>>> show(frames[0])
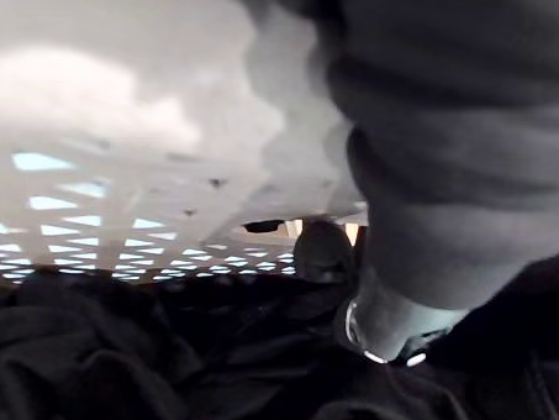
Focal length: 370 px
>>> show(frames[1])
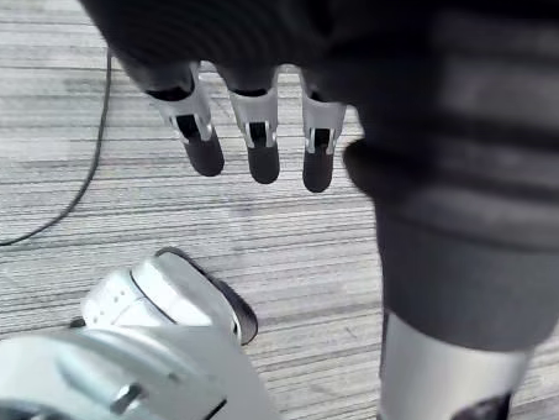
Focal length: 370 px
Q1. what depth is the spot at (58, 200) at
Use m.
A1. 0.541m

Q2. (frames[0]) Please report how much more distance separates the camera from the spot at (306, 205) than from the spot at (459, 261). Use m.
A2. 0.044m

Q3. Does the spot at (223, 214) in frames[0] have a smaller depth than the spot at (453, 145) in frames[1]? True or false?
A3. false

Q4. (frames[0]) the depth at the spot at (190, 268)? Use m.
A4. 0.166m

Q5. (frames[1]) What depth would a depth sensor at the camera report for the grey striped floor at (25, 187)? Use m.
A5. 0.538m

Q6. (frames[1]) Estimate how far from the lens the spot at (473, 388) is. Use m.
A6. 0.069m

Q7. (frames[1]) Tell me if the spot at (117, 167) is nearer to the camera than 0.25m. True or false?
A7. false

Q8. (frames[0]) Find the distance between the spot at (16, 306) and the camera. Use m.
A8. 0.138m

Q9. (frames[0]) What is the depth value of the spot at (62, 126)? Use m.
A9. 0.069m

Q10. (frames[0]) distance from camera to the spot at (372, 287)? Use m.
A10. 0.085m

